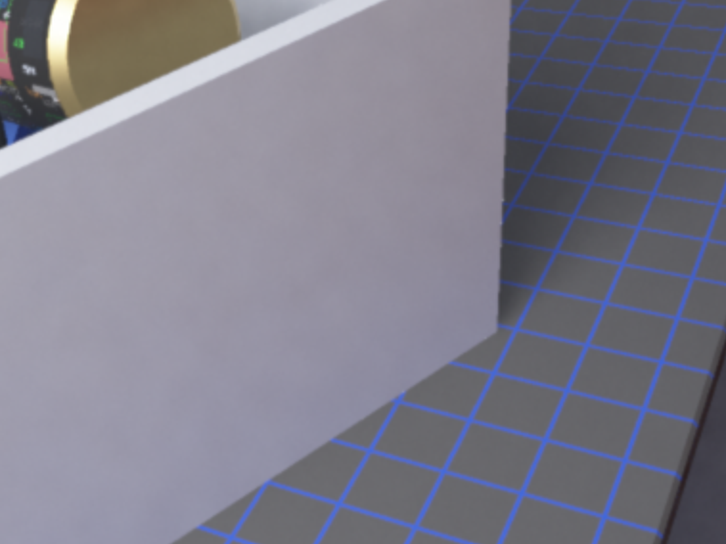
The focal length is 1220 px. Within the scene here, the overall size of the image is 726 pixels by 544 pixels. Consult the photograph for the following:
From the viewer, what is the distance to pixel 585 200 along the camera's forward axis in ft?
1.966

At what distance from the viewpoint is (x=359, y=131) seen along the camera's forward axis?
40.9 centimetres

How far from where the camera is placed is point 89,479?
1.280 feet

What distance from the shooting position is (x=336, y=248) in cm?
42.7

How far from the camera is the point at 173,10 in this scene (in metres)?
0.402

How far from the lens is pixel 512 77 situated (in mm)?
700

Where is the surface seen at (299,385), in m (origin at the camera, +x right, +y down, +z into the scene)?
(-0.023, 0.042, 0.446)

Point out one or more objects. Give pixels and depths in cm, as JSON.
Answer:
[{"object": "can", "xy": [77, 18], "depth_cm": 38.0}]

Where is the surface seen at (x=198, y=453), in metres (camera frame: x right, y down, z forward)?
(-0.058, 0.063, 0.423)

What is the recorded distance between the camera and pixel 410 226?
17.76 inches

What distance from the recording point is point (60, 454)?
376mm
